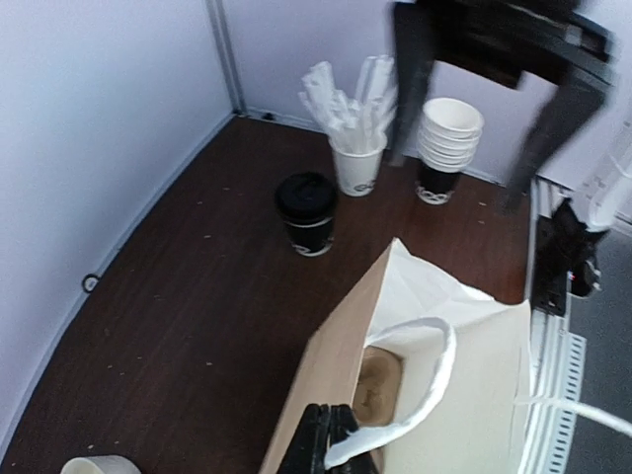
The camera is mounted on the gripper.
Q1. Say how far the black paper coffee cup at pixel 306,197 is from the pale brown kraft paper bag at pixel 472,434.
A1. Around 33.8 cm

